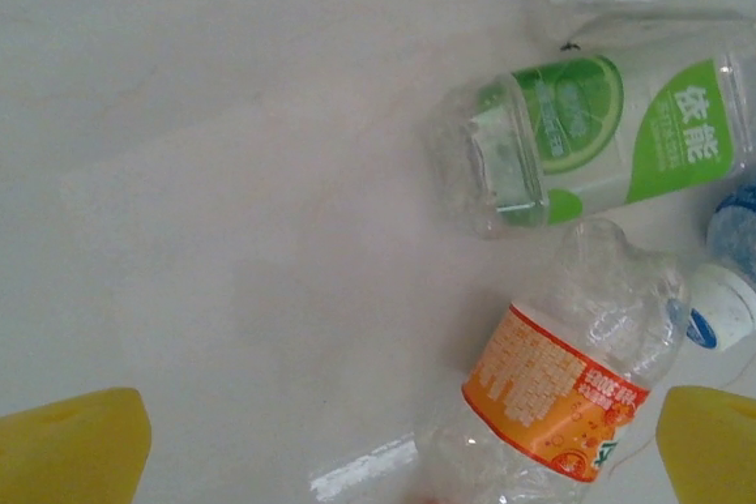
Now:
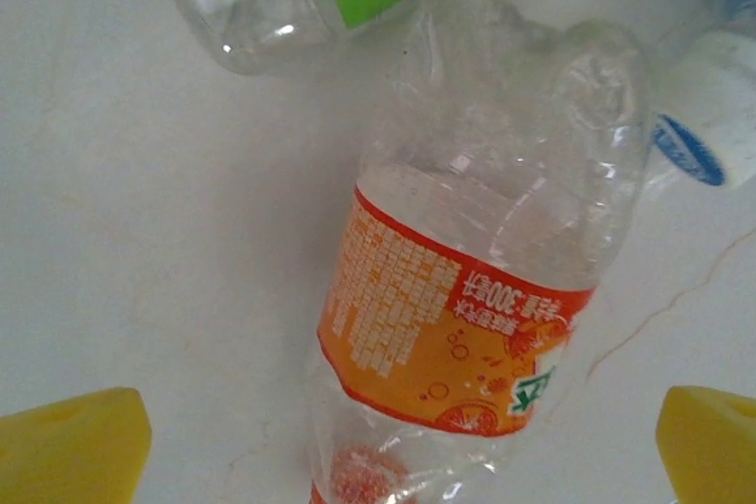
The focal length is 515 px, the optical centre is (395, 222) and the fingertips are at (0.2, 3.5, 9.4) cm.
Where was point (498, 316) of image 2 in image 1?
[602, 397]
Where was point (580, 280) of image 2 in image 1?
[647, 383]
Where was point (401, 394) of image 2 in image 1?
[535, 440]
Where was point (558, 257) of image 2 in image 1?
[638, 368]
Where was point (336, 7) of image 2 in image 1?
[546, 216]
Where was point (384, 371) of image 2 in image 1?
[527, 423]
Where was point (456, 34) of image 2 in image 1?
[596, 241]
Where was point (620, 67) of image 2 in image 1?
[680, 277]
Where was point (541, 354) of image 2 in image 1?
[618, 427]
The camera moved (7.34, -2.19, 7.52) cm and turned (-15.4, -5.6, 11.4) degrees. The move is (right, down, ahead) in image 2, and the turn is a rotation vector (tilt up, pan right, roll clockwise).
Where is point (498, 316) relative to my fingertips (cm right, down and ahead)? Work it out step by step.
Match in image 1: (602, 397)
Lens distortion: small
Without the rotation = (602, 397) rotated by (15.4, 5.6, -11.4) degrees = (670, 209)
Disparity in x = 670 - 498 = 172 px
Pixels from centre = 670 - 395 = 275 px
Depth = (focal length * move right - pixels from centre * move ahead) / disparity = (515 * 7.34 - 275 * 7.52) / 172 = (3780.1 - 2068) / 172 = 1712.1 / 172 = 10.0 cm
Right of the camera = (x - centre x) * depth / focal length = (498 - 395) * 10.0 / 515 = 2.0 cm
Down from the camera = (y - centre y) * depth / focal length = (316 - 222) * 10.0 / 515 = 1.8 cm
From the fingertips = (right, down, depth) - fingertips = (2.0, 1.8, 10.0) - (0.2, 3.5, 9.4) = (1.8, -1.7, 0.6) cm
Between the fingers? maybe
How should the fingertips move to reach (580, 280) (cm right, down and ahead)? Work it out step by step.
Match in image 1: (647, 383)
Lens distortion: small
Without the rotation = (647, 383) rotated by (15.4, 5.6, -11.4) degrees = (717, 187)
Disparity in x = 717 - 580 = 137 px
Pixels from centre = 717 - 395 = 322 px
Depth = (focal length * move right - pixels from centre * move ahead) / disparity = (515 * 7.34 - 322 * 7.52) / 137 = (3780.1 - 2421.44) / 137 = 1358.66 / 137 = 9.9 cm
Right of the camera = (x - centre x) * depth / focal length = (580 - 395) * 9.9 / 515 = 3.6 cm
Down from the camera = (y - centre y) * depth / focal length = (280 - 222) * 9.9 / 515 = 1.1 cm
From the fingertips = (right, down, depth) - fingertips = (3.6, 1.1, 9.9) - (0.2, 3.5, 9.4) = (3.4, -2.4, 0.5) cm
Between the fingers? no
